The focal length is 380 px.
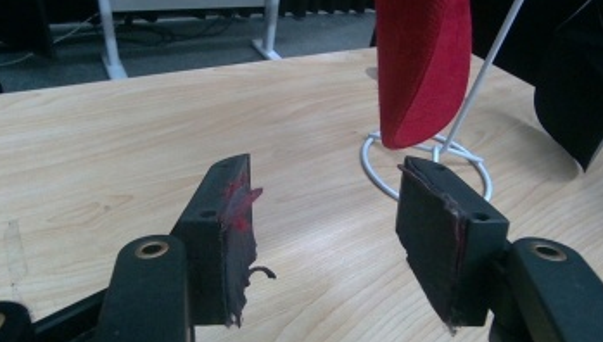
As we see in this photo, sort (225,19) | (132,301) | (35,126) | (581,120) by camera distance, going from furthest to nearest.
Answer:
1. (225,19)
2. (581,120)
3. (35,126)
4. (132,301)

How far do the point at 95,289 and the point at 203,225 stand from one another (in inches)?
8.29

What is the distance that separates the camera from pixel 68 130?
1.155 feet

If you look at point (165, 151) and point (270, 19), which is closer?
point (165, 151)

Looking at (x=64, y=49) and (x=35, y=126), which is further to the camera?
(x=64, y=49)

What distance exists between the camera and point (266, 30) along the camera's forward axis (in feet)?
6.097

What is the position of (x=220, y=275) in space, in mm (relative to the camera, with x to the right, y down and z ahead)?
(-17, 21, 76)

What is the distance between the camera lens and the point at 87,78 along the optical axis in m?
1.531

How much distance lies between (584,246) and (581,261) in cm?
35.9

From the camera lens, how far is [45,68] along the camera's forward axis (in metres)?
1.538

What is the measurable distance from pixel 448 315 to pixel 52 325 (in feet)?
0.249

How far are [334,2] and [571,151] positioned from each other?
2.487 m

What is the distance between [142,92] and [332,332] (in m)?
0.333

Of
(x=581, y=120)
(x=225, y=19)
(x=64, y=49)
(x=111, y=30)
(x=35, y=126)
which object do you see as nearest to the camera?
(x=35, y=126)

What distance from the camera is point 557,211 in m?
0.381

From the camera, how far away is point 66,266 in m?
0.246

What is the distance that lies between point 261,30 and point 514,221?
2.119m

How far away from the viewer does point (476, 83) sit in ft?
1.064

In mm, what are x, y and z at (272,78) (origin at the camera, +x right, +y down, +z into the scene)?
(-39, -123, 500)

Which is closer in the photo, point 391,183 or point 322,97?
point 391,183

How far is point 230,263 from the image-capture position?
0.080 meters

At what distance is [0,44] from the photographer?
1604 millimetres

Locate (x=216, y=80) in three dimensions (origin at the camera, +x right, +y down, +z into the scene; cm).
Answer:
(-10.7, -11.5, 47.3)
